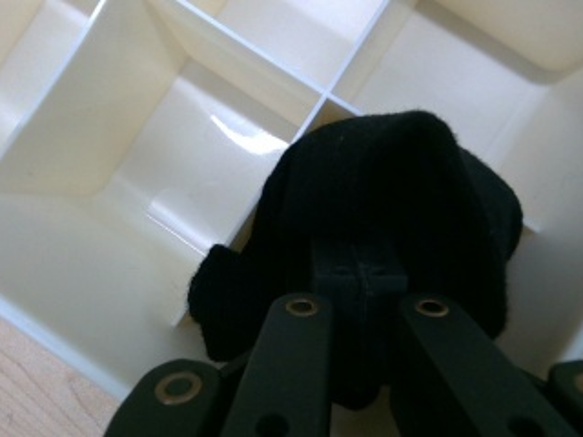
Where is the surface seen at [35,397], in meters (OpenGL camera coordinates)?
(-0.092, -0.065, -0.145)

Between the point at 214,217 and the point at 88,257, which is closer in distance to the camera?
the point at 88,257

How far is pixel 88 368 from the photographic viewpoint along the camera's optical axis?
0.208 feet

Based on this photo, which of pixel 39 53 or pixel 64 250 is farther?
pixel 39 53

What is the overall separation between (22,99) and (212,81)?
2.75 inches

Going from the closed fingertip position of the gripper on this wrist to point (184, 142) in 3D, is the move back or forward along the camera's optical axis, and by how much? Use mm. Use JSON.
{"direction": "forward", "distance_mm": 29}

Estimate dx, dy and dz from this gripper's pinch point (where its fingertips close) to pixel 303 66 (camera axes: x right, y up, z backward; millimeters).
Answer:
(-9, 60, -27)

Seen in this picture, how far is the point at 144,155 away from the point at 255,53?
6.8cm

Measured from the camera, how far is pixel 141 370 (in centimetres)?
6.6

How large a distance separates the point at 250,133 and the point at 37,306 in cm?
8.9

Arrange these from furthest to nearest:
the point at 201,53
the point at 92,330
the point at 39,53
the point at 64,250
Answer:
the point at 39,53 → the point at 201,53 → the point at 64,250 → the point at 92,330

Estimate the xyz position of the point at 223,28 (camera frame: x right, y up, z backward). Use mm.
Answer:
(-16, 44, -92)

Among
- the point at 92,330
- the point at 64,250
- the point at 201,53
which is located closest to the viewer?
the point at 92,330

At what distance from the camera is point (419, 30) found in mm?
136

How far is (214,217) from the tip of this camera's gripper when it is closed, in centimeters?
4.9

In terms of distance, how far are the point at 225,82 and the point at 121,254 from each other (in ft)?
0.223

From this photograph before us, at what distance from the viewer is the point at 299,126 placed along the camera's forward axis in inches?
5.32

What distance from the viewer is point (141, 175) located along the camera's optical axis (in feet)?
0.465

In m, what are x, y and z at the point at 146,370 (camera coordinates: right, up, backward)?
(-0.024, -0.025, -0.067)

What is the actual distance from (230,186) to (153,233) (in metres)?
0.031

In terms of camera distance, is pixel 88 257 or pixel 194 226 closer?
pixel 88 257

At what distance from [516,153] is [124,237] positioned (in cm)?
13.2

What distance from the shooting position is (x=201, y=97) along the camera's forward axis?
0.141 m

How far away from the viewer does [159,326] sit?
0.086 meters

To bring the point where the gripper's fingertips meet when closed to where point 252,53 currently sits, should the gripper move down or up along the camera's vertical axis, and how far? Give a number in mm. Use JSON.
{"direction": "up", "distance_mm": 45}

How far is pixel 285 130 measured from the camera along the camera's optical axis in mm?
138

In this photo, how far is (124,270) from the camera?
10.7cm
